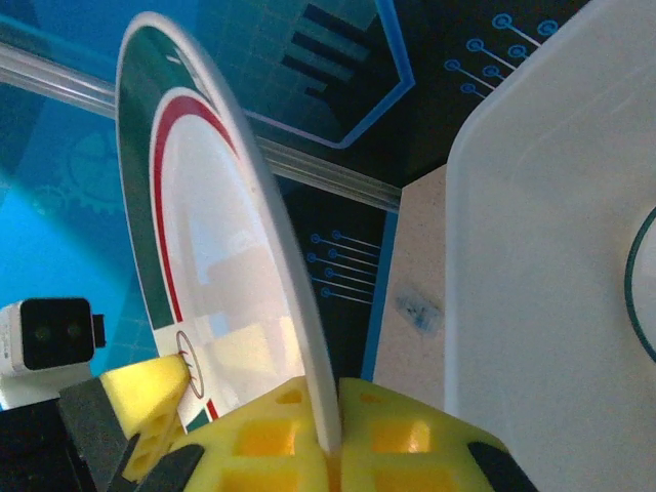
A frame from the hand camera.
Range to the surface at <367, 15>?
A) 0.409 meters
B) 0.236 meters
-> A
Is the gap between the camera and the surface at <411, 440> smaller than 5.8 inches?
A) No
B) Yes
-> B
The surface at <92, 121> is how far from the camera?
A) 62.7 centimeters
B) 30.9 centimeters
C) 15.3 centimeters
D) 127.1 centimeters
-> A
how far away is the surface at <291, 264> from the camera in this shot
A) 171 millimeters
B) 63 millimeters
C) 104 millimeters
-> B
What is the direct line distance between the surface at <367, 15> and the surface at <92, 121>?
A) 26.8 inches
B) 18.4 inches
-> B
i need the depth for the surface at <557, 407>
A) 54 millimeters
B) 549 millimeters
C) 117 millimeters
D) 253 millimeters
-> D
